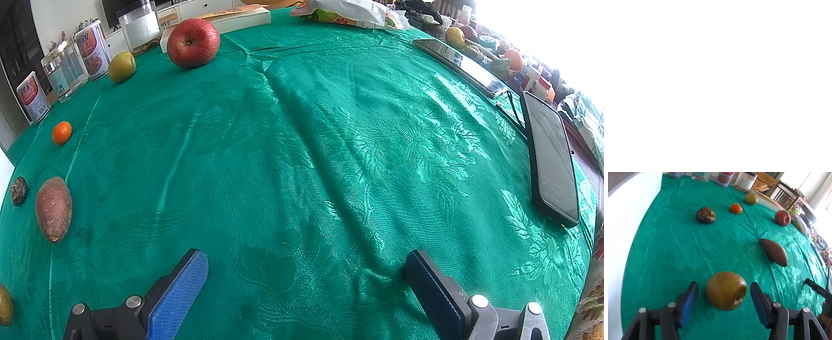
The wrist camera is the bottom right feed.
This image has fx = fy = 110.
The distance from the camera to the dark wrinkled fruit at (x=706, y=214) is 20.1 cm.
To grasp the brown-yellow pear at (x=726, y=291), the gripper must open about 4.5 cm.
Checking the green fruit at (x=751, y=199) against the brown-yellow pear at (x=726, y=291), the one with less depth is the brown-yellow pear.
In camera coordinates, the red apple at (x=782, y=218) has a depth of 34.8 cm.
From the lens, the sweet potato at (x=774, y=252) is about 21.5 cm away.
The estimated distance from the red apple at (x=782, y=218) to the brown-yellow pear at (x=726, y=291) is 37.8 cm.
